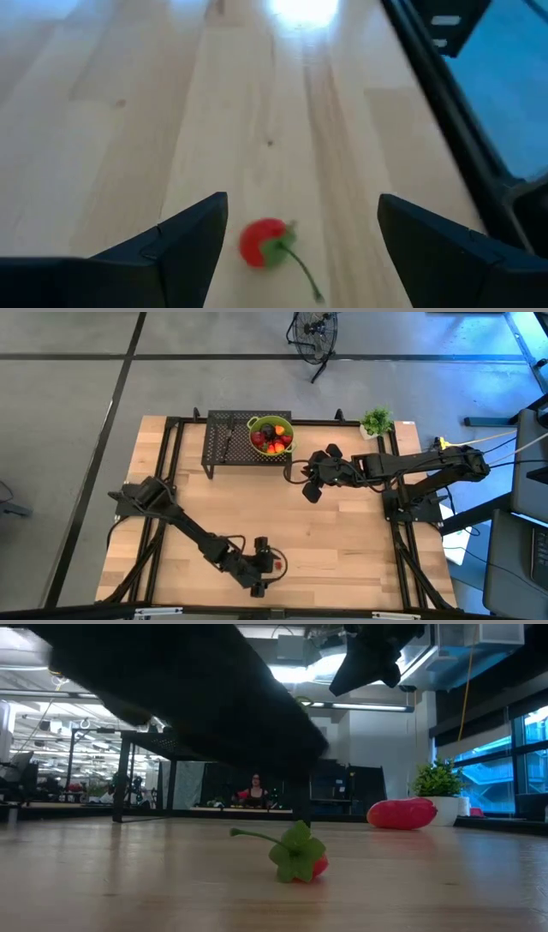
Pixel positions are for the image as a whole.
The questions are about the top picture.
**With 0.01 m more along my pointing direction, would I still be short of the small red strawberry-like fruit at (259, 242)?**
Yes.

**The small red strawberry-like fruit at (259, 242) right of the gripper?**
No.

